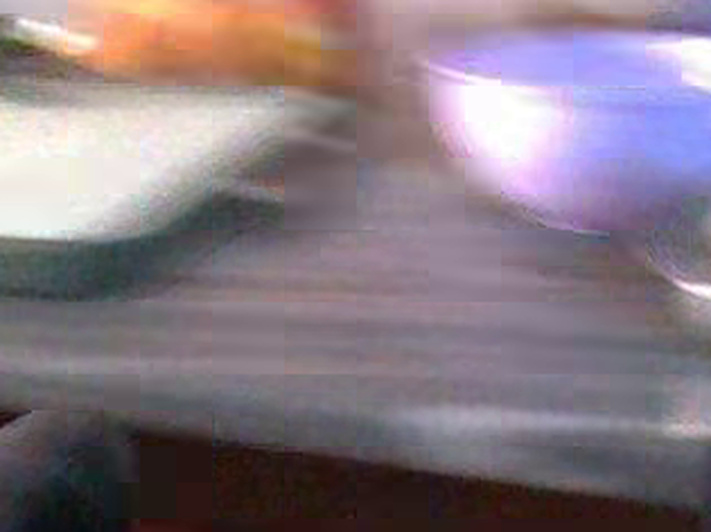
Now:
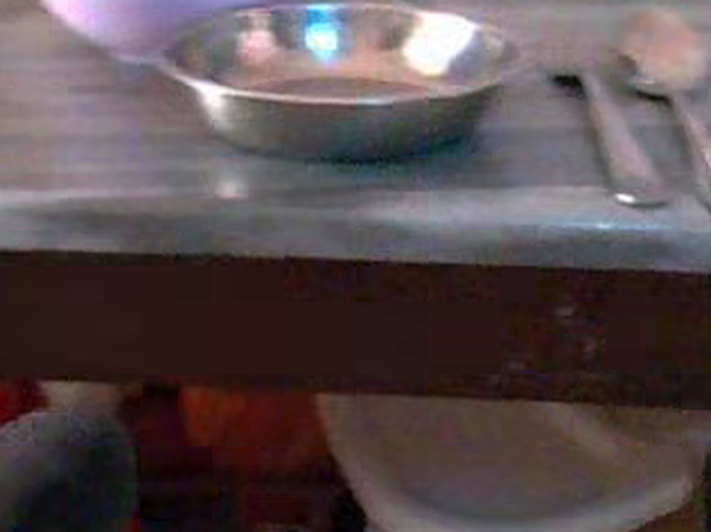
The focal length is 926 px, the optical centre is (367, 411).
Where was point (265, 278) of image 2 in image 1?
out of view
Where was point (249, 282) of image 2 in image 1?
out of view
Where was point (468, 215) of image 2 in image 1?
out of view
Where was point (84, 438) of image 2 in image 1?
on the gripper
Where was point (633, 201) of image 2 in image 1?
out of view
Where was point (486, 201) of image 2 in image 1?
out of view
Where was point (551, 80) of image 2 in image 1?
out of view
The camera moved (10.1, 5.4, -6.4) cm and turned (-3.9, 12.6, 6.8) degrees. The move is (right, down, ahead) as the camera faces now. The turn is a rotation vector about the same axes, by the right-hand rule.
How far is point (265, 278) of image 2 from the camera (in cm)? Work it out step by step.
Same point in image 1: out of view, so can't triangulate
Estimated depth ≈ 30.7 cm
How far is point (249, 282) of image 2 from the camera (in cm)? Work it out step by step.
Same point in image 1: out of view, so can't triangulate
Estimated depth ≈ 30.7 cm
